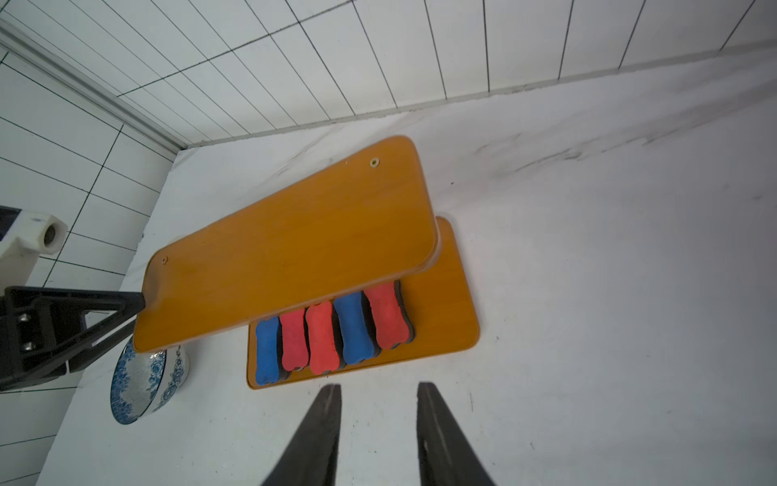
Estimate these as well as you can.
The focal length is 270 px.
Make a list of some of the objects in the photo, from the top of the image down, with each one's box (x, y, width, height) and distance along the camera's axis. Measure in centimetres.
1. red sponge: [364, 280, 51, 69], 27.0 cm
2. blue sponge: [334, 292, 46, 72], 28.6 cm
3. red sponge: [306, 301, 39, 74], 29.7 cm
4. red sponge: [280, 309, 29, 62], 31.2 cm
5. blue sponge: [255, 317, 35, 69], 31.9 cm
6. blue and white bowl: [110, 337, 79, 87], 40.9 cm

